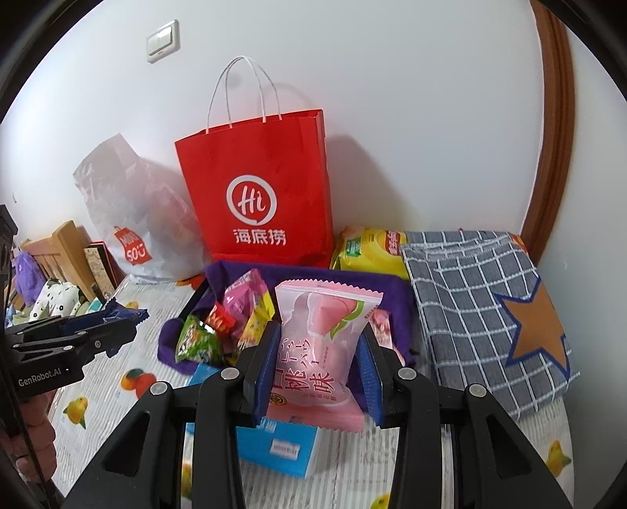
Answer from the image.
(1) Pixel x=502, y=220 to the pink packet seen at x=321, y=344, how far? No need to be exact.
Solution: Around 54 cm.
(2) Pixel x=434, y=260 to pixel x=502, y=336, how far? No need to be exact.
Solution: Around 17 cm.
(3) Pixel x=296, y=157 to pixel x=161, y=272, how far? No need to be exact.
Solution: Around 35 cm.
(4) Pixel x=506, y=266 to pixel x=383, y=367, how far? No need to be exact.
Solution: Around 39 cm.
(5) Looking at this photo, is pixel x=383, y=367 farther from the camera than the pink packet seen at x=321, y=344? Yes or no?
Solution: no
(6) Pixel x=161, y=272 vs pixel x=506, y=266: is the first one farther from the camera? Yes or no?
Solution: yes
(7) Which one is less deep in the scene, pixel x=502, y=220 or pixel x=296, y=157?
Solution: Pixel x=296, y=157 is nearer.
(8) I want to know how far pixel x=434, y=260 is from the camera. No need to be exact.
Solution: Pixel x=434, y=260 sits about 38 cm away.
